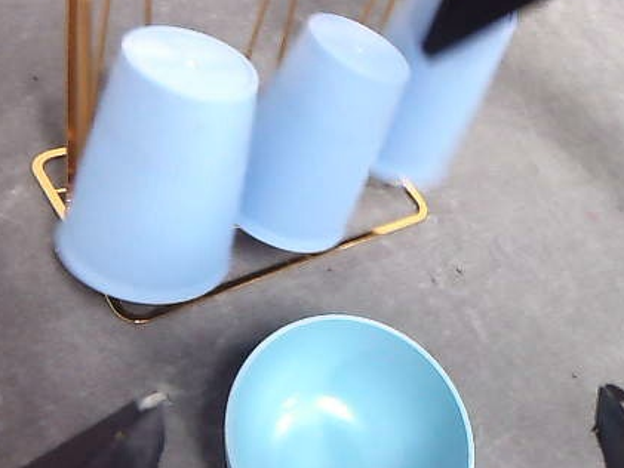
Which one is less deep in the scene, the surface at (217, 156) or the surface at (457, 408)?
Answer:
The surface at (217, 156).
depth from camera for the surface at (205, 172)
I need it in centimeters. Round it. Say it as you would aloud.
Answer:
Twenty-nine centimetres.
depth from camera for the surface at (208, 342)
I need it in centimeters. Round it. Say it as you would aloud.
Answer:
Thirty-eight centimetres.
